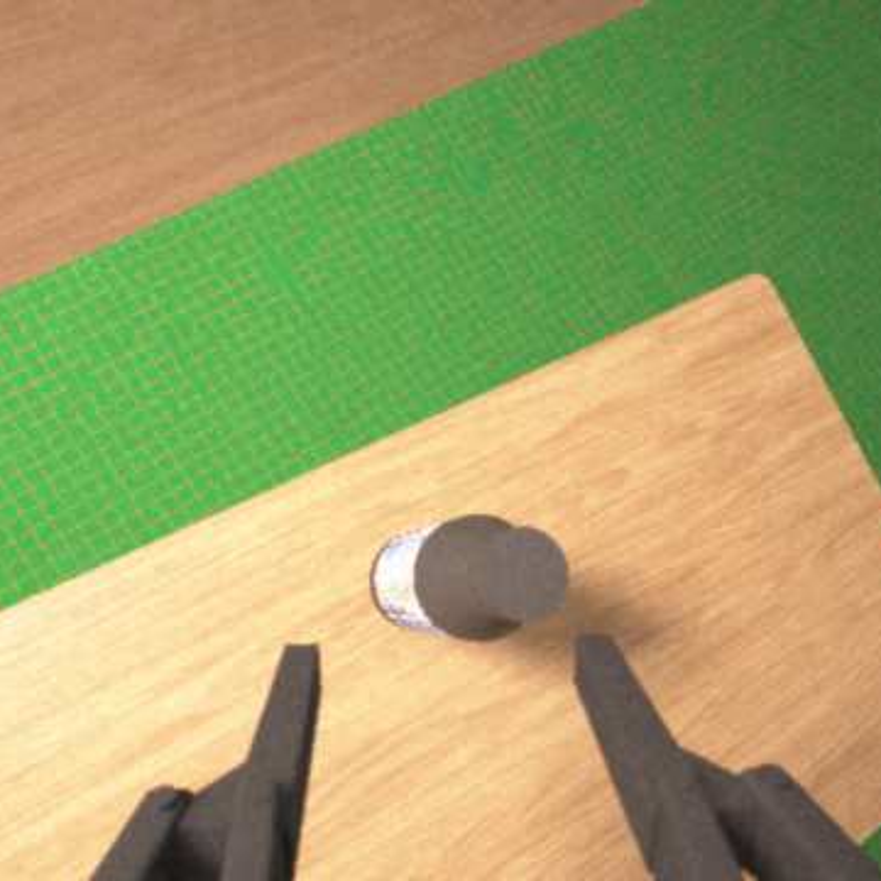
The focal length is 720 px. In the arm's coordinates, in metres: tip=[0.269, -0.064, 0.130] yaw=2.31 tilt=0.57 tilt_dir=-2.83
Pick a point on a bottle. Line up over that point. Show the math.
Bottle: pixel (468, 578)
Spot straight below the gripper: (323, 627)
Error right in the image: about 0.030 m
Error up in the image: about 0.018 m
Image right, in the arm's axes = (cos(yaw), sin(yaw)) = (cos(2.31), sin(2.31)) = (-0.674, 0.739)
Image up, in the arm's axes = (-sin(yaw), cos(yaw)) = (-0.739, -0.674)
Move = error right * image right + error up * image up = 0.030 * (-0.674, 0.739) + 0.018 * (-0.739, -0.674) = (-0.034, 0.010) m
New position = tip + move = (0.269, -0.064) + (-0.034, 0.010) = (0.235, -0.054) m
Distance to move = sqrt((-0.034)^2 + 0.010^2) = 0.035 m
Lined up before the move (within 0.02 m)? 0.035 >= 0.02, so no
